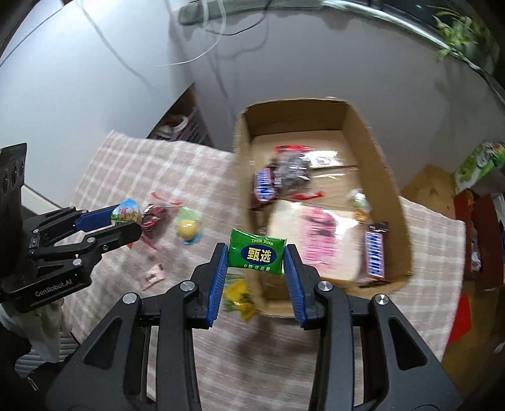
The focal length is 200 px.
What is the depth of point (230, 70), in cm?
54.8
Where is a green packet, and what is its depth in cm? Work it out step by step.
Position in the image: (253, 251)
Endpoints: (253, 269), (259, 235)
Span in the image = √((259 − 253)² + (269 − 235)²) = 35 px
True span ≈ 2.1 cm
Distance from the camera = focal length × true span / span in the image = 200 × 2.1 / 35 = 12.0 cm
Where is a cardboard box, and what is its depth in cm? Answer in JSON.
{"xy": [321, 124], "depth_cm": 28.5}
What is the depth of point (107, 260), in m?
0.24
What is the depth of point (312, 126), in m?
0.29
